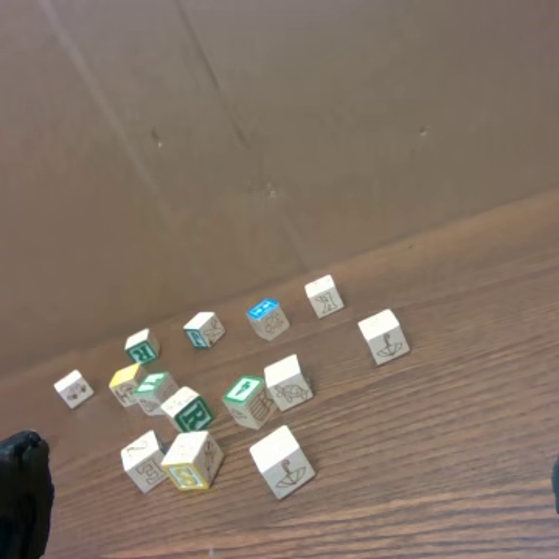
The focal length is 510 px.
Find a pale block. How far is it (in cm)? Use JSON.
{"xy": [286, 471], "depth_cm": 33.3}
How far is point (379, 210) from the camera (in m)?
0.604
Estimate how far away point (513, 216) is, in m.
0.547
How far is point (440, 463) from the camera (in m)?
0.310
